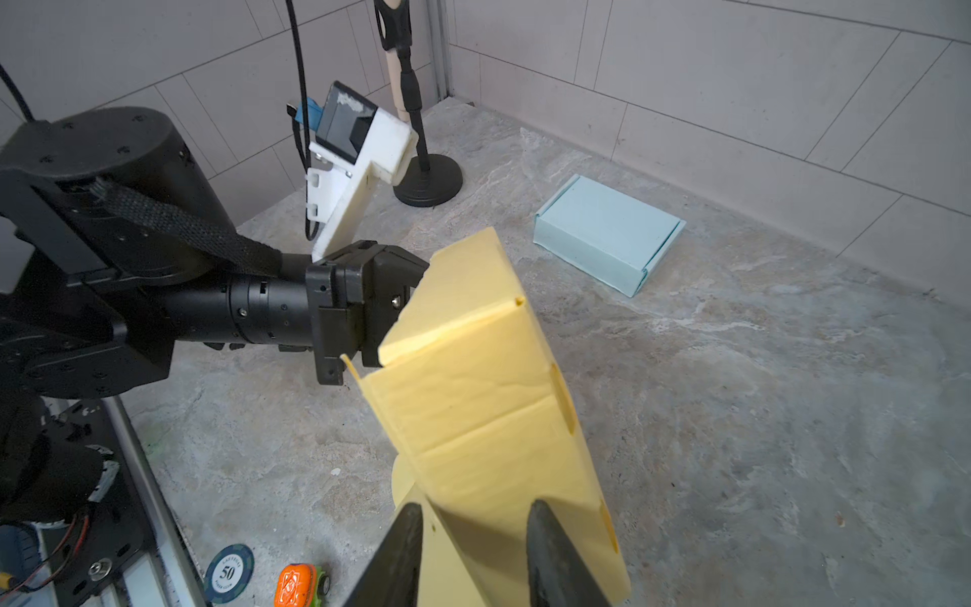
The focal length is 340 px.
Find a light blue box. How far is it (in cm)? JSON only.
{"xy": [598, 228], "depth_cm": 42.6}
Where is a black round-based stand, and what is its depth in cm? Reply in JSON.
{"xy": [426, 188], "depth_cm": 53.4}
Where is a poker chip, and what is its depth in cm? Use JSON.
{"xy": [230, 567], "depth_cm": 29.8}
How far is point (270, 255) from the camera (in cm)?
19.9
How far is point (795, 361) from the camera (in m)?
0.362
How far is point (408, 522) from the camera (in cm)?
8.4
